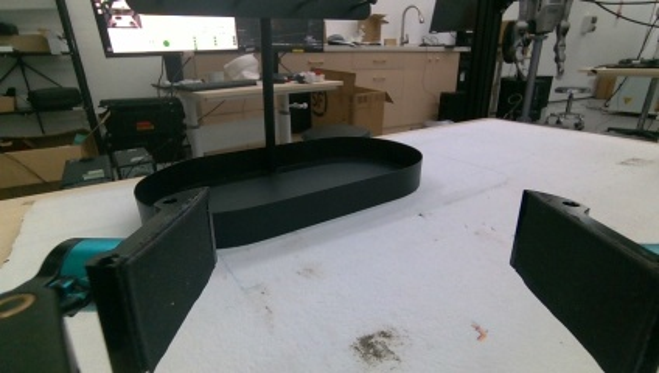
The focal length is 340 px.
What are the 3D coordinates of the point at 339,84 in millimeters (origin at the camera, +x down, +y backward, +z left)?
(-544, -1803, -53)

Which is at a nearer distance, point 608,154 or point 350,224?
point 350,224

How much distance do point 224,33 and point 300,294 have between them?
176.9cm

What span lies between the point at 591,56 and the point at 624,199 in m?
4.659

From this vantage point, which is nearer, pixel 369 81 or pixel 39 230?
pixel 39 230

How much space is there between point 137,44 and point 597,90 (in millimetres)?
5053

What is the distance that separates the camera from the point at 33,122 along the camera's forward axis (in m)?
2.514

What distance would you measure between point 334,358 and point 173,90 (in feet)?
5.329

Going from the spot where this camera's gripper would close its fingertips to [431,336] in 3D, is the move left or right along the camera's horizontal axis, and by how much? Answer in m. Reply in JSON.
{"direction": "right", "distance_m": 0.044}

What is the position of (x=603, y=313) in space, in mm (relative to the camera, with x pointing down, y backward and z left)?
(25, -66, -54)

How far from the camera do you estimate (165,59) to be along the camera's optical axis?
164.6 centimetres

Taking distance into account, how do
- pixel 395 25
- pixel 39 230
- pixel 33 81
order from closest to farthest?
pixel 39 230 < pixel 33 81 < pixel 395 25

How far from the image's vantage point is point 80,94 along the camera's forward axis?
2.457 metres

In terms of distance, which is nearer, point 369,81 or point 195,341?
point 195,341

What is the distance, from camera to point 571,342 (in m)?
0.171

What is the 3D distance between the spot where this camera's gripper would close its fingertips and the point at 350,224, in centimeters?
18.1

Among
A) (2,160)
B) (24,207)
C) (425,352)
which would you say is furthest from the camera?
(2,160)

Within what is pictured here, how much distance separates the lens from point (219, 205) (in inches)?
13.02

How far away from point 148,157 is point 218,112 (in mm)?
503

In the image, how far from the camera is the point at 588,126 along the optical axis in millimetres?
3418

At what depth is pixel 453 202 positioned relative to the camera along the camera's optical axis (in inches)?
13.10

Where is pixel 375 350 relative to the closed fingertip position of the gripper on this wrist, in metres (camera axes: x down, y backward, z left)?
(0.075, -0.055, -0.013)

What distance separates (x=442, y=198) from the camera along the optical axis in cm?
34.4

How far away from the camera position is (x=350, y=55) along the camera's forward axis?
9.349ft

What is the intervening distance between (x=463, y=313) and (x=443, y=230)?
0.097 metres

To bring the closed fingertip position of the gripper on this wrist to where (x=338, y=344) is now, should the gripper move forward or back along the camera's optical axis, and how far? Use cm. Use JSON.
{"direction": "forward", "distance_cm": 6.0}

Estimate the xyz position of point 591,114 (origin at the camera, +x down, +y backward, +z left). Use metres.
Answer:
(-0.846, -3.915, -3.063)
